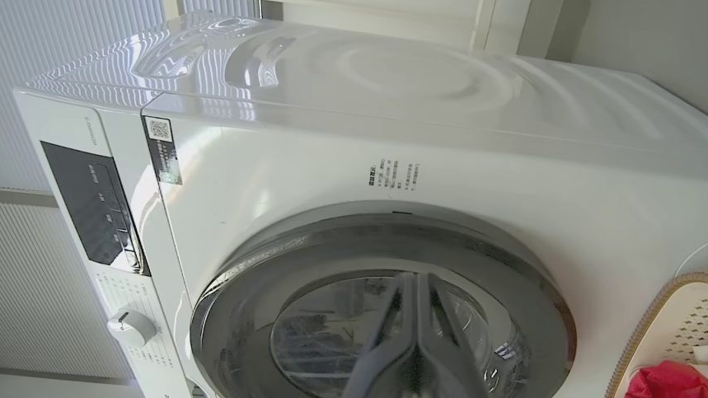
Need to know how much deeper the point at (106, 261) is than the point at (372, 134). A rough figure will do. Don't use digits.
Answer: Eleven centimetres
